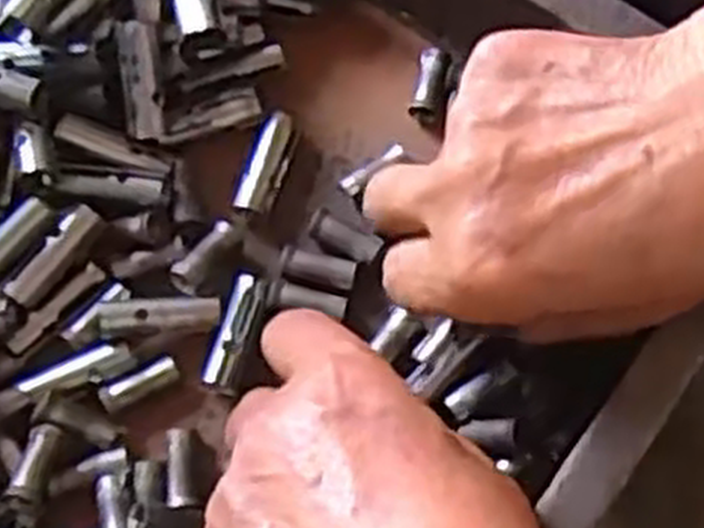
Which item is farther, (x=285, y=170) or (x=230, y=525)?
(x=285, y=170)

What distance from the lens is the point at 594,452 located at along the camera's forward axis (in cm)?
30.0

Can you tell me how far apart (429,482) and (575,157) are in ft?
0.289

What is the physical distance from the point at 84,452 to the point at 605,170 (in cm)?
18.5

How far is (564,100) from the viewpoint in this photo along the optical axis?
0.289 metres

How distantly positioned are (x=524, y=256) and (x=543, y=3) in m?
0.107

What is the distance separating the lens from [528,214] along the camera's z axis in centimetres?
28.0

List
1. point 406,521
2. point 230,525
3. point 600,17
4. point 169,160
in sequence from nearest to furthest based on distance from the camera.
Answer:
point 406,521, point 230,525, point 600,17, point 169,160

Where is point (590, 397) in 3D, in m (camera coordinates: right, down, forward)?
(0.076, 0.042, 0.354)

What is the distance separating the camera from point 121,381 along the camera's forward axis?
36.6cm

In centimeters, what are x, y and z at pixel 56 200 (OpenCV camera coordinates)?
(-9.4, -2.0, 38.0)

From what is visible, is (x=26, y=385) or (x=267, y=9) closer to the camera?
(x=26, y=385)

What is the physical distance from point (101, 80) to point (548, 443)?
18.5 centimetres

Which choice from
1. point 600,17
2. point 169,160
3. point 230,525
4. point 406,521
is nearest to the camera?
point 406,521

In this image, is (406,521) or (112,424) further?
(112,424)

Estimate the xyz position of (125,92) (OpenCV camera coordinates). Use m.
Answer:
(-0.072, -0.055, 0.380)

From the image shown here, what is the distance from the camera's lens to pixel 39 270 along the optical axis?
37.0 centimetres

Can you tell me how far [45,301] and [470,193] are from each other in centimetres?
15.9

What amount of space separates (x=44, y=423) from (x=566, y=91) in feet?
0.611

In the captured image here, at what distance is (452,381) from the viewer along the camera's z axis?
358mm

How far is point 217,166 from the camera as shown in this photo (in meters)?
0.395

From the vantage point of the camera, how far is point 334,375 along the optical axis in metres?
0.285

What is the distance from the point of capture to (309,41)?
405 mm
